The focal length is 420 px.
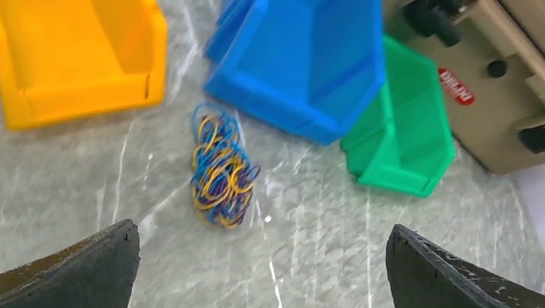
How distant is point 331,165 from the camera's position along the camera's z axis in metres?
0.50

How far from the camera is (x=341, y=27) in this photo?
0.51 m

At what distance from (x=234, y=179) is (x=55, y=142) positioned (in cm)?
14.3

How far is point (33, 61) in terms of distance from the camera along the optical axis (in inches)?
13.39

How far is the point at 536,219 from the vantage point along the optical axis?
78.6 centimetres

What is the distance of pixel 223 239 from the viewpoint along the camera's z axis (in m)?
0.38

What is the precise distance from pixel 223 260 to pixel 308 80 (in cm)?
25.7

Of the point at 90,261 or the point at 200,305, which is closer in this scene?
the point at 90,261

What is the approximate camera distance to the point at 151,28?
0.33 metres

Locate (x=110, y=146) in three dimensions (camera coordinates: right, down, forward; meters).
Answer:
(-0.134, -0.006, 0.353)

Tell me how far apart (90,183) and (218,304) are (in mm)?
145

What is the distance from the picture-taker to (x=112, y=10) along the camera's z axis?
367mm

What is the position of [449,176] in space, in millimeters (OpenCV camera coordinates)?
(273, 36, 642)

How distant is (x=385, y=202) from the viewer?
529 millimetres

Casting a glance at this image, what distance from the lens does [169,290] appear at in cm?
33.4

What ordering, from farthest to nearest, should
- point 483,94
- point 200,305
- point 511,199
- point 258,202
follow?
point 511,199 > point 483,94 > point 258,202 > point 200,305

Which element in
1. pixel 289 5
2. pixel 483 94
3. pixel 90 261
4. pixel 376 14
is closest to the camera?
pixel 90 261

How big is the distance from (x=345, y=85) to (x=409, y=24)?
146 mm

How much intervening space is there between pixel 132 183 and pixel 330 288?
224mm

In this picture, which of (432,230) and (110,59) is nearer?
(110,59)

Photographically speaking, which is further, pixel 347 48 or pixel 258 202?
pixel 347 48

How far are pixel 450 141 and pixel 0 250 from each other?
1.564 feet

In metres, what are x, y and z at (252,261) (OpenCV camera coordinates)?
(-0.018, 0.101, 0.388)
